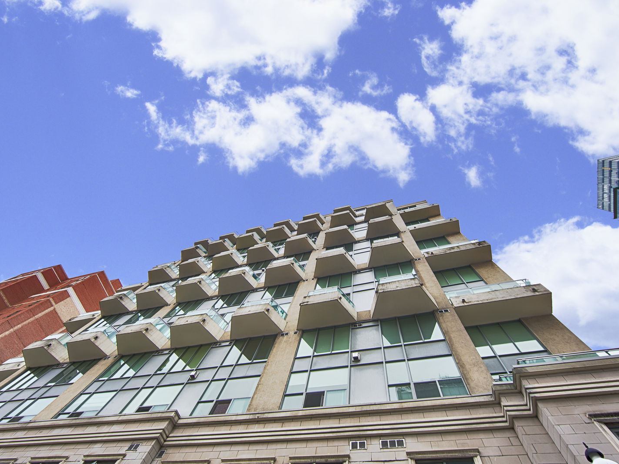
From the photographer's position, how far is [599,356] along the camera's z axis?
733 centimetres

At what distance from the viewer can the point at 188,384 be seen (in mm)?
13028

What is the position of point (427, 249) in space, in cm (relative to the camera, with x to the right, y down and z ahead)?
(670, 103, 1798)

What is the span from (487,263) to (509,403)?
9.70 m

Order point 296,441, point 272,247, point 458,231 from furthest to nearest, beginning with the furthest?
point 272,247
point 458,231
point 296,441

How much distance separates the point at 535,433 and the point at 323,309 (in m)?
7.94

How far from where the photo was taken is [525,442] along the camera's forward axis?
22.4ft

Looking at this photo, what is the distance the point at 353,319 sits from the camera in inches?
527

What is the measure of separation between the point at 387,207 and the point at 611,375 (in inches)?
807

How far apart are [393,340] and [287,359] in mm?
4106

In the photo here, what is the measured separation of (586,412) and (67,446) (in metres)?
14.9

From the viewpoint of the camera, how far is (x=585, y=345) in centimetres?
1020

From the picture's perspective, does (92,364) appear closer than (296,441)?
No

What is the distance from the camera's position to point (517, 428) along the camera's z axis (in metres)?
7.15

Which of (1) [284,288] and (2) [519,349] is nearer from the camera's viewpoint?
(2) [519,349]

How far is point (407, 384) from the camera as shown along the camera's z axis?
9.82 m

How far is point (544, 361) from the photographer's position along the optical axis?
785 cm

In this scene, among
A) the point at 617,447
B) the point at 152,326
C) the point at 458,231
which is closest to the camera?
the point at 617,447

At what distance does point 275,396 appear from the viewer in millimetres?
10737

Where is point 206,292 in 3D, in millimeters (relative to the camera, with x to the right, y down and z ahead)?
(-6549, 3884, 20714)

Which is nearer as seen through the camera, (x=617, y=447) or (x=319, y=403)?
(x=617, y=447)

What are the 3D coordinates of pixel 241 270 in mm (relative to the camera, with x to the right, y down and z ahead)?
(-4227, 2453, 20277)

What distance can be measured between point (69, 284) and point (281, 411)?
146 ft
